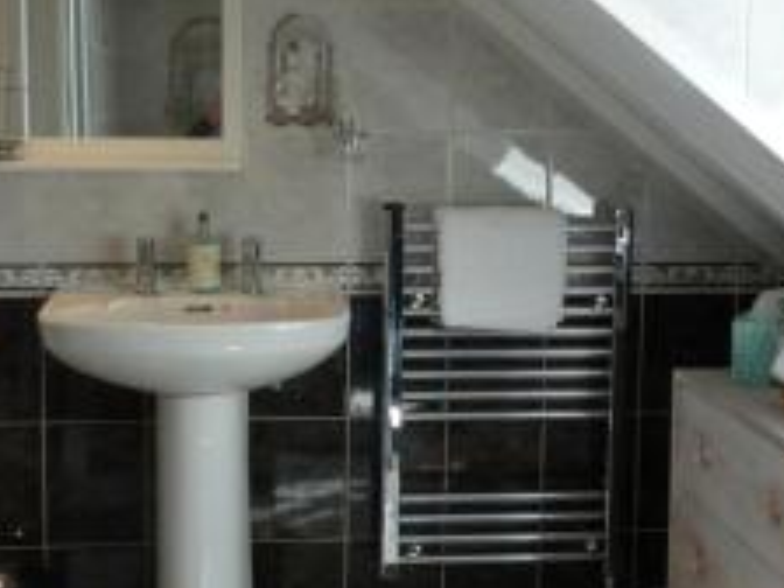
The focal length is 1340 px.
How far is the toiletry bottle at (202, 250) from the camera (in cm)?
299.2
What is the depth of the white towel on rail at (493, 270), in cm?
301.0
